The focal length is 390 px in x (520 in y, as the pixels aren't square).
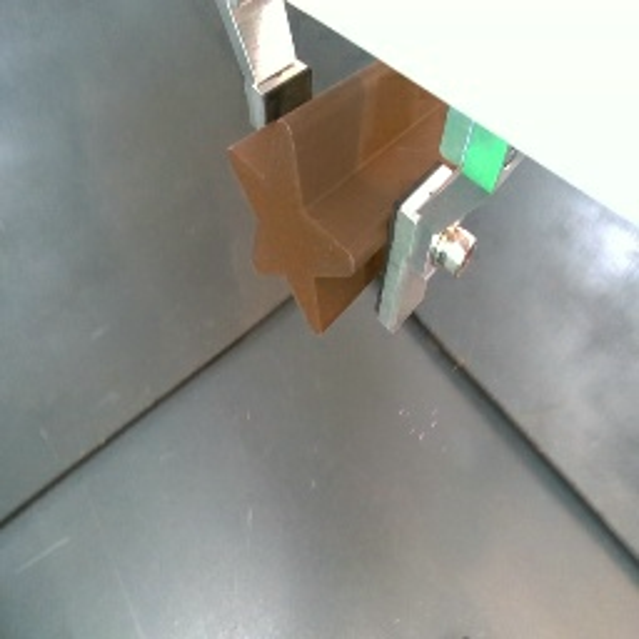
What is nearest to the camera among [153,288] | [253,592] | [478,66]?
[478,66]

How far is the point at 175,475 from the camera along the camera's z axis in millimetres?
260

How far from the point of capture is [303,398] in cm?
29.1

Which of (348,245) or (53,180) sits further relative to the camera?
(53,180)

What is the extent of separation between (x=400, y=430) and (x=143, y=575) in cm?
18.1

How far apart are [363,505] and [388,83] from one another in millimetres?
199

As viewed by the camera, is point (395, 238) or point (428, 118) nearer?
point (395, 238)

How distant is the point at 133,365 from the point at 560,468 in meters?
0.295

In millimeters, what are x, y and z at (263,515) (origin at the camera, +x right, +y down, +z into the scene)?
(-31, 94, 252)

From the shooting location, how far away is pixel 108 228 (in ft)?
0.826

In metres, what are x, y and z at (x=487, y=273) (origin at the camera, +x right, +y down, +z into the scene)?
(0.133, -0.028, 0.294)

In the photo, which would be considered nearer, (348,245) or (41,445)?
(348,245)

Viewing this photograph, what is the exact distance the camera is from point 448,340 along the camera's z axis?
305 mm

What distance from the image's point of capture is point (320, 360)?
0.307 m

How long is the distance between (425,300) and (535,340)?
81 mm

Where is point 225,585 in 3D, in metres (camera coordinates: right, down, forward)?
(-0.052, 0.118, 0.232)

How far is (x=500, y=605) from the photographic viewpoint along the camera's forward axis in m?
0.235

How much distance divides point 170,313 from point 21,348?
88mm

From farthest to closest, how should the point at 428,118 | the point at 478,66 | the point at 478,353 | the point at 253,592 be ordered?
the point at 478,353 → the point at 253,592 → the point at 428,118 → the point at 478,66

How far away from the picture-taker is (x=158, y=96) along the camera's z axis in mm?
260

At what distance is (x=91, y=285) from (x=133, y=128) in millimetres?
82

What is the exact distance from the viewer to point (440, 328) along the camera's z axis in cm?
30.9

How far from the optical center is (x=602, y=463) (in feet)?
0.825
